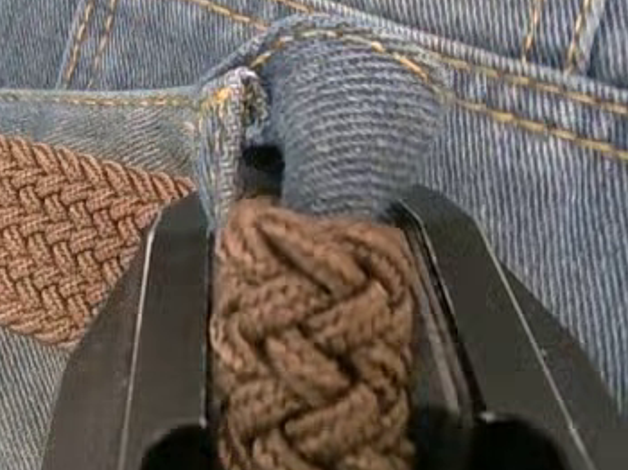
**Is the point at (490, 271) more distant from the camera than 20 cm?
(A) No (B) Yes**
A

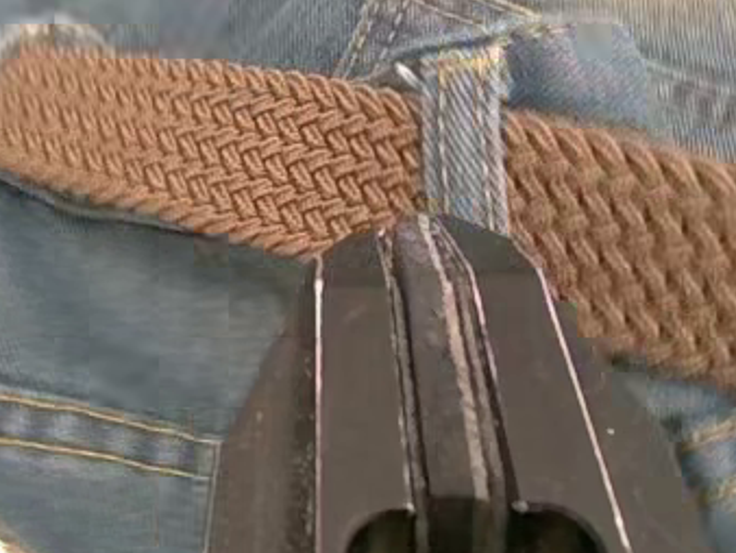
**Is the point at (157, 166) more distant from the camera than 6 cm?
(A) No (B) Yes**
B

